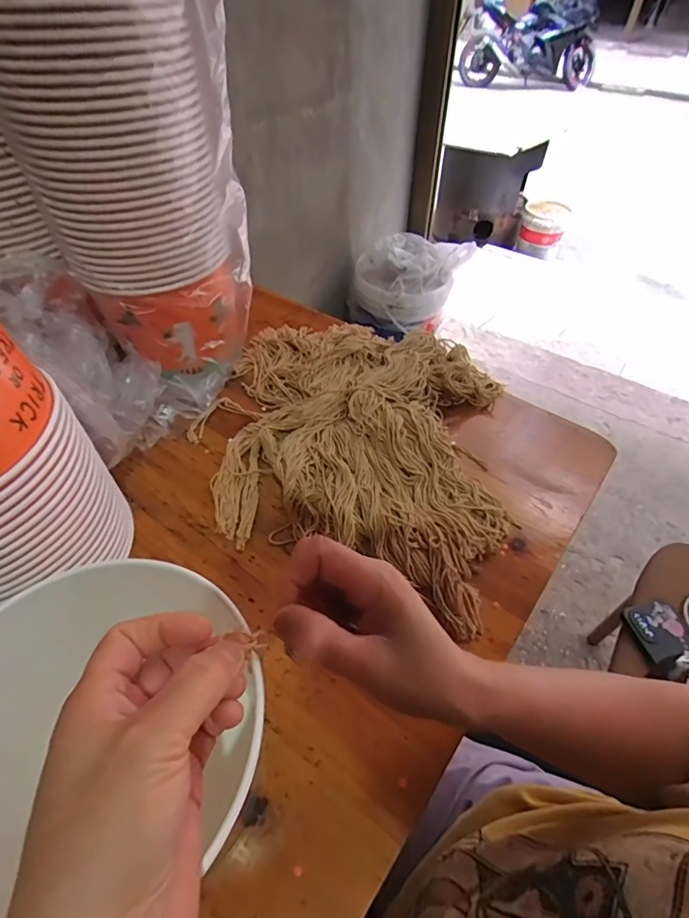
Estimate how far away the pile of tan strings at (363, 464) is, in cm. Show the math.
Endpoints: (458, 344), (458, 642)
Physical size ≈ 31.8 cm
Apparent size = 642 - 344 = 298 px
Focal length ≈ 450 px
Depth = focal length × physical size / apparent size = 450 × 31.8 / 298 = 48.0 cm
